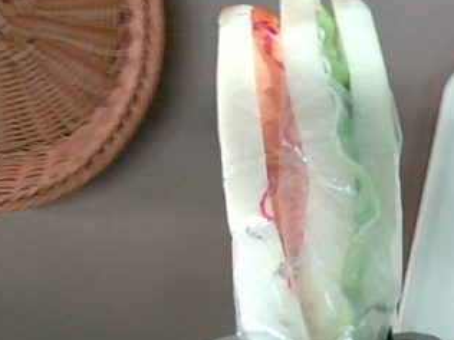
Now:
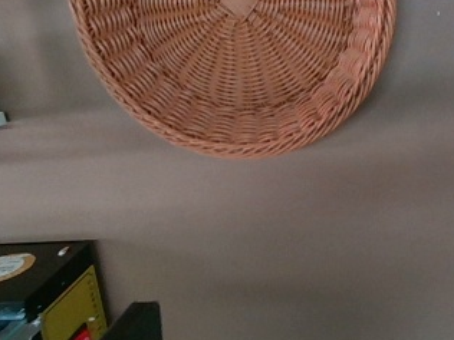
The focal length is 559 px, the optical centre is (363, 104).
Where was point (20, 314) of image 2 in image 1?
out of view
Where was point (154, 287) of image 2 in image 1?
out of view
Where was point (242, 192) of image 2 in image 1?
out of view
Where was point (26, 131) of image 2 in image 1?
out of view
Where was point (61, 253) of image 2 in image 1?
out of view
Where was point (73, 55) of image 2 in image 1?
out of view
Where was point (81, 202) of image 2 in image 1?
out of view
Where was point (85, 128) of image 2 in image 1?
out of view
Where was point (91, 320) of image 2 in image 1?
out of view
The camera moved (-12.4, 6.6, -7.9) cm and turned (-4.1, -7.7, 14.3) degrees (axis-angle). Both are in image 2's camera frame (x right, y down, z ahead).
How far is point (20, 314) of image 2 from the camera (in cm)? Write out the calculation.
Same point in image 1: out of view, so can't triangulate
Depth ~ 50.4 cm
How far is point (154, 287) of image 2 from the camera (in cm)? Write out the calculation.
Same point in image 1: out of view, so can't triangulate
Depth ~ 63.1 cm
